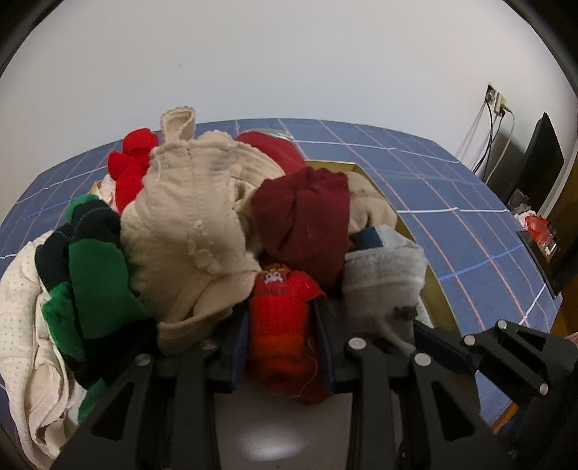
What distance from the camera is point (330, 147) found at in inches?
13.21

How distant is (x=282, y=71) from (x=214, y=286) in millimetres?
465

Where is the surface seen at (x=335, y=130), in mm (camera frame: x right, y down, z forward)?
(107, -239, 402)

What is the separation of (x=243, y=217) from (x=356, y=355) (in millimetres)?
85

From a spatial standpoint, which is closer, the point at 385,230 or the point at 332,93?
the point at 385,230

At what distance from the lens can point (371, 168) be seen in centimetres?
29.9

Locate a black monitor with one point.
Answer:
(542, 156)

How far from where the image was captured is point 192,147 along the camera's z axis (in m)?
0.086

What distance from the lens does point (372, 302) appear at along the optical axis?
10.7 centimetres

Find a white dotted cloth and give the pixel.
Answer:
(22,307)

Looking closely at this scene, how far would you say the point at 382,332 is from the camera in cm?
9.8

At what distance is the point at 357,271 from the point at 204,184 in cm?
9.1

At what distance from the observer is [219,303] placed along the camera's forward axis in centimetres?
9.2

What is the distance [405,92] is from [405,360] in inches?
24.79

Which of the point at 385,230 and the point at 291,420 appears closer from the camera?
the point at 291,420

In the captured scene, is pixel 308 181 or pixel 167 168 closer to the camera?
pixel 167 168

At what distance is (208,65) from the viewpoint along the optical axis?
1.028 ft

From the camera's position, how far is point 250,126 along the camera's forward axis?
0.380 metres

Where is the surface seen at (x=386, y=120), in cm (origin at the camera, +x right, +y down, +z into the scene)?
(27.7, -34.0, 48.1)

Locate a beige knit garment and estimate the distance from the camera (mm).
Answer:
[188,217], 90 mm
